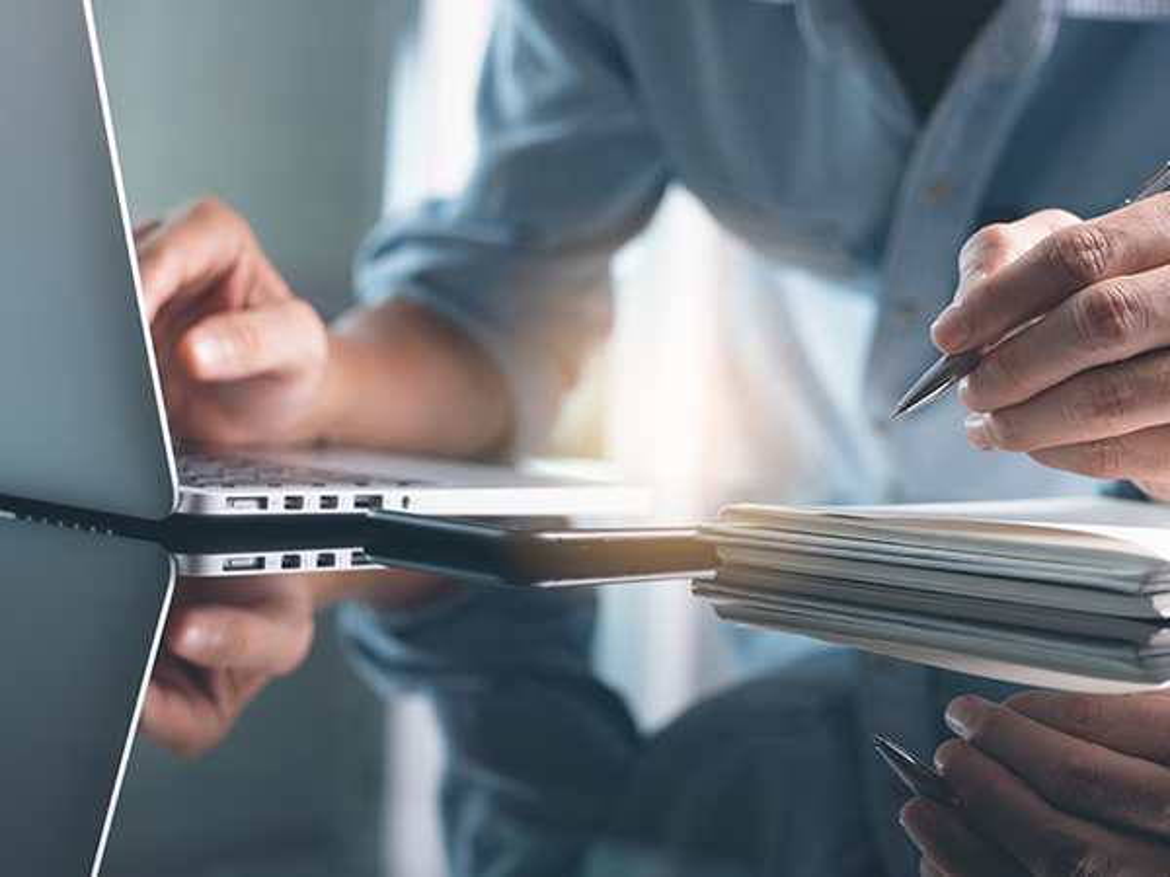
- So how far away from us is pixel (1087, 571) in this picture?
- 46.6 centimeters
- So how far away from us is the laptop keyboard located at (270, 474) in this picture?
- 68.6 centimeters
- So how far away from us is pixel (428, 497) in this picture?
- 63.0 centimeters
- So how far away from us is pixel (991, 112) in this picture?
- 95.6 centimeters
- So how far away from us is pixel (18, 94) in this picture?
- 52.6 centimeters
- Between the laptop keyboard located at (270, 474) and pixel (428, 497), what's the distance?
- 10.1 centimeters
